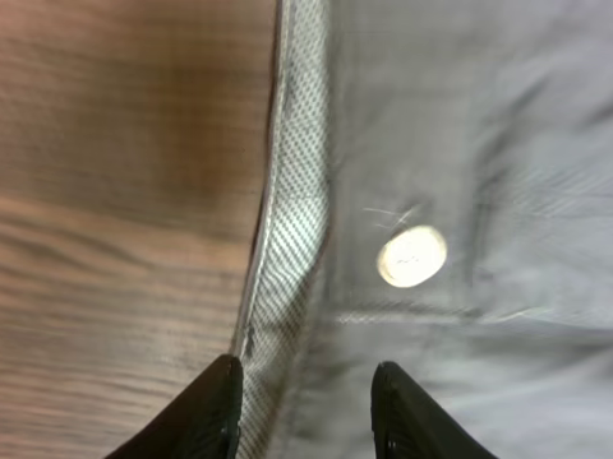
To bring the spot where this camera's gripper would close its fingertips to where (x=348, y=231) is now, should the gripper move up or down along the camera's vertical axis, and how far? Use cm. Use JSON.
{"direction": "up", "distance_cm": 3.3}

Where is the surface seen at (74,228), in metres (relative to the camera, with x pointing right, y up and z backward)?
(-0.064, 0.000, -0.114)

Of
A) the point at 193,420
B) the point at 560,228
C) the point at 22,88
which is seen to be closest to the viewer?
the point at 193,420

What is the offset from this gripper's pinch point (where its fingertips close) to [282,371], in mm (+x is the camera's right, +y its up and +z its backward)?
(-8, -12, -39)

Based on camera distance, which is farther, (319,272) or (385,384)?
(319,272)

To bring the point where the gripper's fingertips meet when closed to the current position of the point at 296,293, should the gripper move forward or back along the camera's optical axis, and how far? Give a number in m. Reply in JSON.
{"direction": "forward", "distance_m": 0.031}

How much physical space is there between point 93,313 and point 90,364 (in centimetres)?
1.8

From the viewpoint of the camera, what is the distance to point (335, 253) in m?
0.123

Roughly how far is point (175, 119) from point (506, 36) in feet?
0.296

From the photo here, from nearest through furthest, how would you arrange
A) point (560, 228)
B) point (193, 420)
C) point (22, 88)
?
point (193, 420)
point (22, 88)
point (560, 228)

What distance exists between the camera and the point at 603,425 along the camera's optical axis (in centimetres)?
15.4

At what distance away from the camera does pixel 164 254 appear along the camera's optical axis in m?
0.119

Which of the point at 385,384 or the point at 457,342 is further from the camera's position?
the point at 457,342

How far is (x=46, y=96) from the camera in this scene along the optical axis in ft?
0.340

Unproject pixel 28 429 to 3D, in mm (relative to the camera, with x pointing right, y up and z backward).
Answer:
(-89, -64, -132)

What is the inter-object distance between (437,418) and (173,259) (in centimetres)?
8.3

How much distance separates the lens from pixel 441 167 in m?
0.118

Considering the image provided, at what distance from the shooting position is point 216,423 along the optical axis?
2.89 inches

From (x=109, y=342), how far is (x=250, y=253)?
0.169 feet

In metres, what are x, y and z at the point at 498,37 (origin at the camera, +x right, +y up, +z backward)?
(0.051, 0.051, -0.109)

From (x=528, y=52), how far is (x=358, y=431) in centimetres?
13.0

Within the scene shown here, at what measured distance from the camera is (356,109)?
0.111 metres

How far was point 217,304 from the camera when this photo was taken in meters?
0.125

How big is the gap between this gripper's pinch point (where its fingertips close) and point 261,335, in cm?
3.7

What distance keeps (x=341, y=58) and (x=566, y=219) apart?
0.085 metres

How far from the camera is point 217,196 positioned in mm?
115
